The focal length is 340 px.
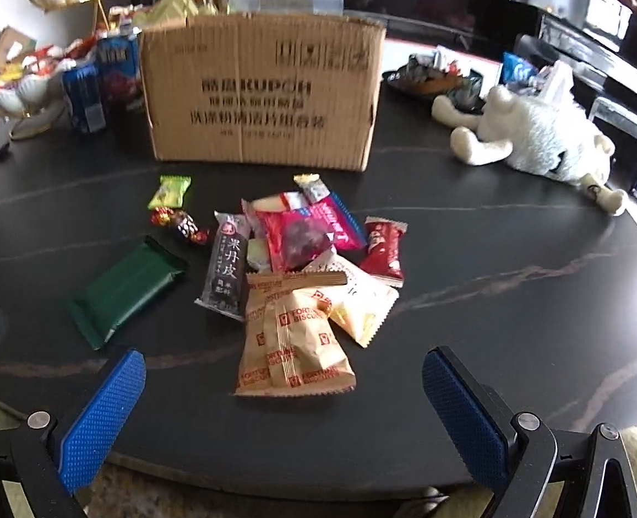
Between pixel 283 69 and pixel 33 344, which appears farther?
pixel 283 69

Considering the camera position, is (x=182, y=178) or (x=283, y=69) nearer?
(x=283, y=69)

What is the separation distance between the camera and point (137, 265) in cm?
22.7

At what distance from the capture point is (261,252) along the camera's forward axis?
0.818 ft

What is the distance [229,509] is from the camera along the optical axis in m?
0.423

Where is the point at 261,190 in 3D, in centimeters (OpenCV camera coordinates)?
(-5.5, -6.6, 31.9)

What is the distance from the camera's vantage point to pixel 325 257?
9.10 inches

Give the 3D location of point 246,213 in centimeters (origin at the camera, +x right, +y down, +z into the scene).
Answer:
(-6.1, -3.9, 28.2)

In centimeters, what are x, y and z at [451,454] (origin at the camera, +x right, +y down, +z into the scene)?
(8.2, 11.6, 16.7)

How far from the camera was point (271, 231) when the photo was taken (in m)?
0.251

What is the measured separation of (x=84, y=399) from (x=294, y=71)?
0.951 feet

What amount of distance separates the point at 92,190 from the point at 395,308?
322 millimetres

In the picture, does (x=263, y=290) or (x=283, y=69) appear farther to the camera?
(x=283, y=69)

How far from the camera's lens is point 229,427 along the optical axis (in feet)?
0.556

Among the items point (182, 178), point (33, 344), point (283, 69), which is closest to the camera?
point (33, 344)

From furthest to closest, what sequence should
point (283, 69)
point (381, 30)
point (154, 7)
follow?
point (154, 7), point (283, 69), point (381, 30)

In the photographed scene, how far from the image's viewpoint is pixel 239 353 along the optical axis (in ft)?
0.665

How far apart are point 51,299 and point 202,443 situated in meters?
0.169

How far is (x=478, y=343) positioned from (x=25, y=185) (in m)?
0.515

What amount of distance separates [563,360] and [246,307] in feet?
0.819

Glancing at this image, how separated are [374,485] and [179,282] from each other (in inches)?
7.45

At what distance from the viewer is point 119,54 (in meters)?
0.363

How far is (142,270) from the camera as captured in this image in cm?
22.5
